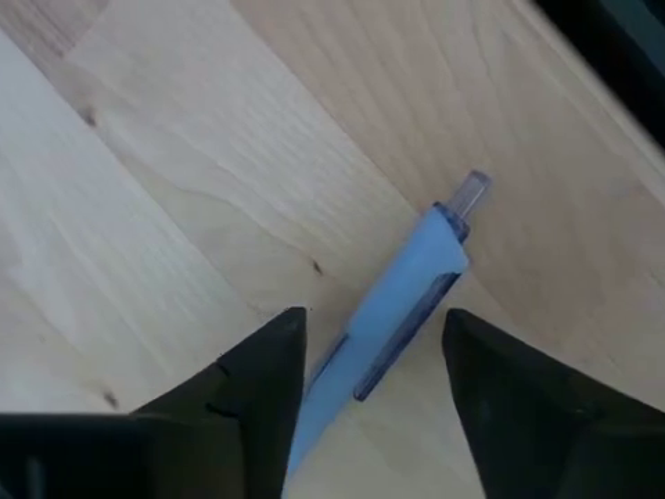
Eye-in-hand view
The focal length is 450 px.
Input: Tell me how far into the scene the greyish-purple pen at (423,264) sits, measured from the camera. (Unit: centimeters) Reply in plain English.
Output: The greyish-purple pen at (423,264) lies at roughly 9.8 cm from the camera.
Input: In this picture, how far from the camera is pixel (457,424) (centimeters)? Reply in plain English.
Output: The depth at pixel (457,424) is 10.8 cm.
Input: Pixel (542,383) nearer to the lens than the barrel at (373,345)? True or false?
Output: true
Input: How far does pixel (215,305) lie from the point of view of this shot (centimeters)? Reply in plain English.
Output: Relative to the camera, pixel (215,305) sits at a depth of 11.3 cm.
Input: At what distance from the camera does pixel (229,338) appear (centimeters)? Reply in plain English.
Output: The depth of pixel (229,338) is 11.3 cm.
Input: What's the z-distance of pixel (439,381) from the camera (centimeters)? Reply in plain English.
Output: The z-distance from the camera to pixel (439,381) is 10.7 cm.
Input: How far from the camera would you say pixel (636,330) is (centimeters)? Reply in plain English.
Output: Seen from the camera, pixel (636,330) lies at a depth of 9.9 cm.
